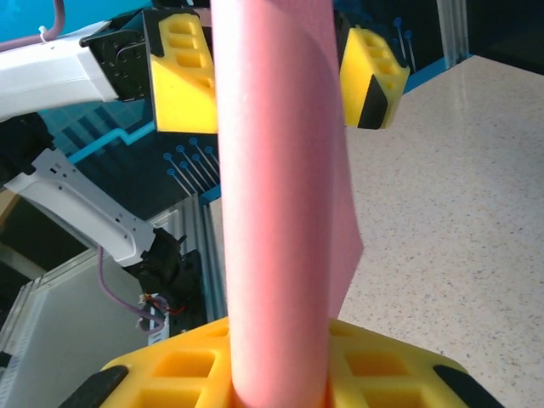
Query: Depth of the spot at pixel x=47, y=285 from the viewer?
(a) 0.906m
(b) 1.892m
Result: a
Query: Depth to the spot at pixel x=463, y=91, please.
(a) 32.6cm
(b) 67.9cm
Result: b
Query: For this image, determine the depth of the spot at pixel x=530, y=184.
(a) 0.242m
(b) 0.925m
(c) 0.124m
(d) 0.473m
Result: d
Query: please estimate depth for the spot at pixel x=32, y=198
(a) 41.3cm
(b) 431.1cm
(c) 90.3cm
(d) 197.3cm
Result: a
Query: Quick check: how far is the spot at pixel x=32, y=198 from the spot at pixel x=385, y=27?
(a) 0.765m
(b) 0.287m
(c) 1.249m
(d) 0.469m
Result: a
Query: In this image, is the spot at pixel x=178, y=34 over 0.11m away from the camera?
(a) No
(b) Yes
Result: b
